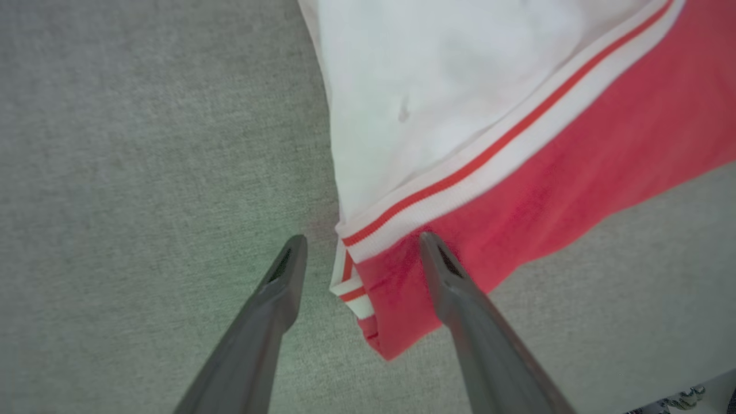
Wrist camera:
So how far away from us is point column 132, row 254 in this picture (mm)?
110 millimetres
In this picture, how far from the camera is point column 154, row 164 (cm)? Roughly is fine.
11 centimetres
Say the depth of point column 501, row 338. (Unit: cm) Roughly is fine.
6 centimetres
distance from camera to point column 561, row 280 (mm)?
128 millimetres
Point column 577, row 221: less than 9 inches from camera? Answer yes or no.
yes
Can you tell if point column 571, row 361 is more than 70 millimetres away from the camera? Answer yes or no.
yes
